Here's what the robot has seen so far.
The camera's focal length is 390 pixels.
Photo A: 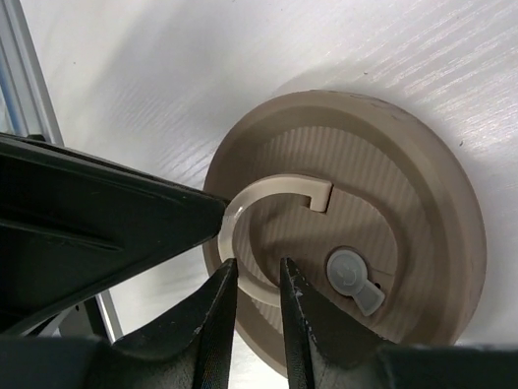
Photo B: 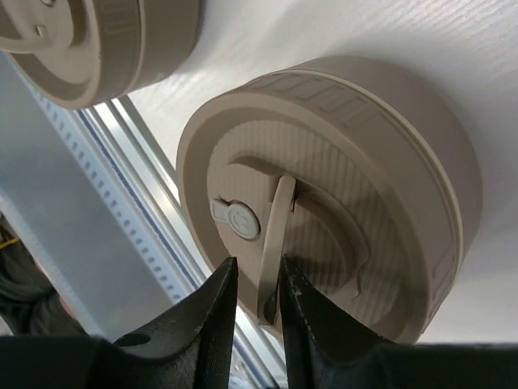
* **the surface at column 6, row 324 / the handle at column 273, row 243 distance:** 1.05m
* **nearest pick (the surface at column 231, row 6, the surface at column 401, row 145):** the surface at column 401, row 145
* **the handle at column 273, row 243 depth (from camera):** 0.12m
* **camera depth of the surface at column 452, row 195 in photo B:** 0.12m
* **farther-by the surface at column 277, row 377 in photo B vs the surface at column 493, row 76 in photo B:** 0.20m
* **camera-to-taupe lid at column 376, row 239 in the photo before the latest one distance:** 0.12m
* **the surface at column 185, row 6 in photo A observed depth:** 0.20m
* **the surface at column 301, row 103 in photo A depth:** 0.14m
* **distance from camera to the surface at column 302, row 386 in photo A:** 0.08m
